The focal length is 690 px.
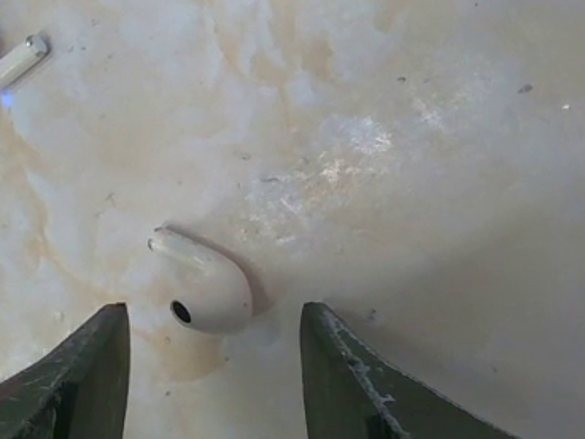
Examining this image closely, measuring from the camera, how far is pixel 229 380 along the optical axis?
16.3cm

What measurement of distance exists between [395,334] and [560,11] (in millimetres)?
70

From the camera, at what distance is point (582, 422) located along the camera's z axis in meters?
0.134

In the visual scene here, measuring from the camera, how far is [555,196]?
0.434ft

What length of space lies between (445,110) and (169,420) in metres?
0.100

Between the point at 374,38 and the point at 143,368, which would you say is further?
the point at 143,368

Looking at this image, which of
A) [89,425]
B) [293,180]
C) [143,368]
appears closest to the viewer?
[89,425]

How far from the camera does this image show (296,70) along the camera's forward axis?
0.487 ft

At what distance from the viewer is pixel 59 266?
0.587 feet

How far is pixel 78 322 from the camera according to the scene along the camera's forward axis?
0.585 feet

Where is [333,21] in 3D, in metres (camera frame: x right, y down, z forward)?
(0.008, -0.041, 0.144)

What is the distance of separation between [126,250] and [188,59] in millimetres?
50

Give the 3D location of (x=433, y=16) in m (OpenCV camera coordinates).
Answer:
(0.027, -0.039, 0.137)

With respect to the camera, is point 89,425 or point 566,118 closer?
point 89,425

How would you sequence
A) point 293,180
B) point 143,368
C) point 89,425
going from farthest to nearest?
point 143,368 → point 293,180 → point 89,425

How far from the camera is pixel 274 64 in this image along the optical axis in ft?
0.493

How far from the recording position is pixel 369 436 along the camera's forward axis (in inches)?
3.28

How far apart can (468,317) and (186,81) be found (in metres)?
0.081

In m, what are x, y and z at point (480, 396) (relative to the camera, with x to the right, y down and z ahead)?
(0.037, 0.036, 0.141)

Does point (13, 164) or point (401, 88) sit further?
point (13, 164)

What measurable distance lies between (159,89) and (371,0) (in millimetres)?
53

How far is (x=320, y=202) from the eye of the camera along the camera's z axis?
150mm
